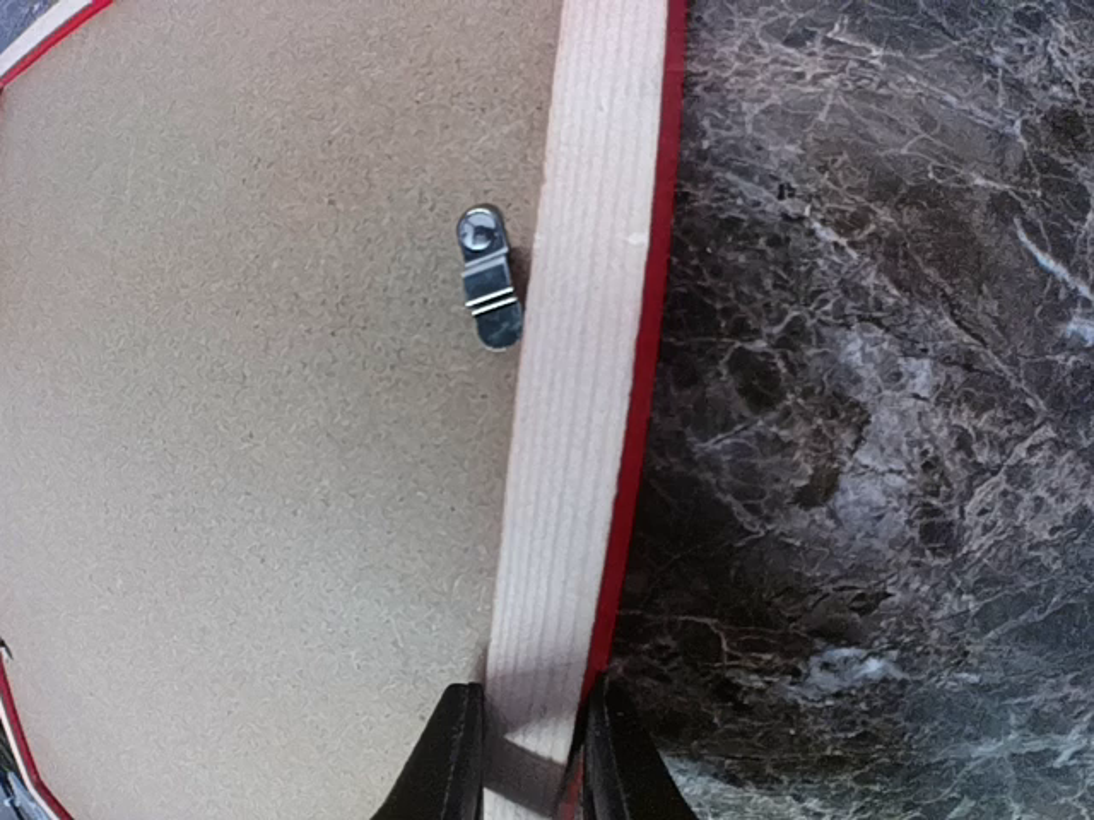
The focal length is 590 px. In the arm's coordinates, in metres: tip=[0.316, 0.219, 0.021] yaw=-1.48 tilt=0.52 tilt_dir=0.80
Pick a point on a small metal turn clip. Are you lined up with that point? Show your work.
Small metal turn clip: pixel (484, 243)
Spot straight below the gripper: (533, 707)
Gap right in the image ~ -0.007 m
Gap up in the image ~ 0.079 m
Image right, in the arm's axes = (cos(yaw), sin(yaw)) = (cos(-1.48), sin(-1.48)) = (0.091, -0.996)
Image up, in the arm's axes = (-sin(yaw), cos(yaw)) = (0.996, 0.091)
Move = gap right * image right + gap up * image up = -0.007 * (0.091, -0.996) + 0.079 * (0.996, 0.091) = (0.078, 0.014) m
New position = tip + move = (0.316, 0.219) + (0.078, 0.014) = (0.394, 0.233) m
Length of the move = sqrt(0.078**2 + 0.014**2) = 0.079 m
Lined up (within 0.02 m)? 0.079 >= 0.02, so no
